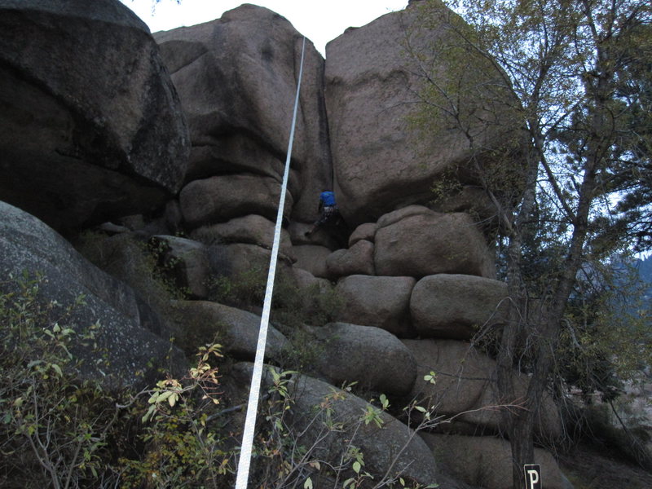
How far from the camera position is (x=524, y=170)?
29.5 ft

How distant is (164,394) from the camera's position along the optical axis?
300cm

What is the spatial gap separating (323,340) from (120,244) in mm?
3524

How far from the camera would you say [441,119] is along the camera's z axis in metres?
10.3

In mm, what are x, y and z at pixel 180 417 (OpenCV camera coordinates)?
(-961, 1144, 3594)

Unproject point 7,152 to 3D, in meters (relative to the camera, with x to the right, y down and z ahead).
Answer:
(-3.65, -1.05, 6.23)

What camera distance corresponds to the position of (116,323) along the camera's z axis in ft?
16.4

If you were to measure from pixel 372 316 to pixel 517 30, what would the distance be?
559cm

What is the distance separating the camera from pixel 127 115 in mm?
6719

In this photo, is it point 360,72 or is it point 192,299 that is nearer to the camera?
point 192,299

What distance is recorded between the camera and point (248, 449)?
238cm

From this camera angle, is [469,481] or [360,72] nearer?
[469,481]

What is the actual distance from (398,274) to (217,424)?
650 cm

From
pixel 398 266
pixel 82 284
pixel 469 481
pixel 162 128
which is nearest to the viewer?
pixel 82 284

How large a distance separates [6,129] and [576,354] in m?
8.42

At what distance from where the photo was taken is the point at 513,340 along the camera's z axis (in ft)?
26.8

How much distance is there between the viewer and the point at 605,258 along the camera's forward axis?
25.6 ft

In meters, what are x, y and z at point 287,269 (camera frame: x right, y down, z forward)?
(-0.80, 0.52, 11.30)

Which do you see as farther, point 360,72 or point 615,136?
point 360,72

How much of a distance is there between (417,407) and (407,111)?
9192 mm

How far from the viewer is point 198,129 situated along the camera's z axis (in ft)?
38.8

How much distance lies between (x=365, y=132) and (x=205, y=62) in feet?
13.1

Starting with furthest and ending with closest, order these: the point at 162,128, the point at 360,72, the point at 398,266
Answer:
1. the point at 360,72
2. the point at 398,266
3. the point at 162,128
